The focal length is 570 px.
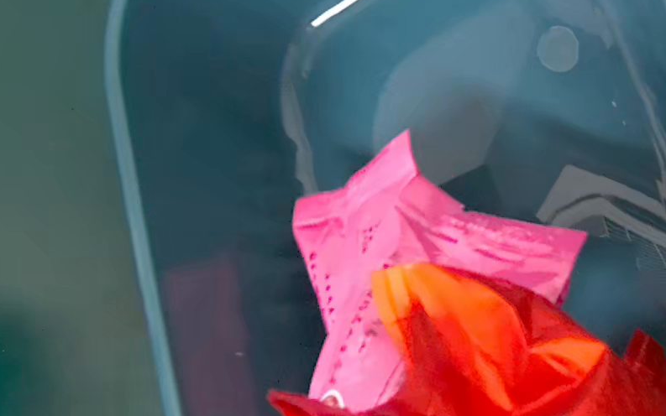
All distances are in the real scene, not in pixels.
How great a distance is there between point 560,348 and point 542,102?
10.9cm

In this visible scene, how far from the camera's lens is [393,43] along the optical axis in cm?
22.6

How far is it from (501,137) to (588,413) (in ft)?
0.389

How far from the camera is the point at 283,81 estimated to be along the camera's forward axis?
25.1cm

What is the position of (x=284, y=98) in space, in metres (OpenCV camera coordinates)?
(-0.016, -0.041, 0.250)

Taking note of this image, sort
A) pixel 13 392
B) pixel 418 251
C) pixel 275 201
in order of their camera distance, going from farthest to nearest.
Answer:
pixel 13 392 > pixel 275 201 > pixel 418 251

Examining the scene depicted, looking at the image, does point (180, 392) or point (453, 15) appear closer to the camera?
point (180, 392)

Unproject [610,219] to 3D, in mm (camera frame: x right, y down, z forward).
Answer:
(90, 3, 169)

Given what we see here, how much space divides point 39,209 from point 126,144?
17.2 centimetres

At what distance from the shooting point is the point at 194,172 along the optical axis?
0.210 meters

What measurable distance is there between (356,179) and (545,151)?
0.065m

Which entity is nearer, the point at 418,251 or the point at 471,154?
the point at 418,251

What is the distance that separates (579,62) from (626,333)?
8.8 centimetres

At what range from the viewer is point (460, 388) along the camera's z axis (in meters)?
0.106

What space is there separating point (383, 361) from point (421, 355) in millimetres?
32

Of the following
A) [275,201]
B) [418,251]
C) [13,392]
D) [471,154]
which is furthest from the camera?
[13,392]

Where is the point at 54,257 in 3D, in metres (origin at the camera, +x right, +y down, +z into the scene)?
(-0.131, 0.025, 0.337)

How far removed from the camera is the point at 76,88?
0.343 meters

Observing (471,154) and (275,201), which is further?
(275,201)

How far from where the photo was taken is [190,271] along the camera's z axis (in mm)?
196

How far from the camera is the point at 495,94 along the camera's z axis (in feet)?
0.655

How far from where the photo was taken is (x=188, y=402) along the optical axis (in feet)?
0.586

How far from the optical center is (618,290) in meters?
0.165
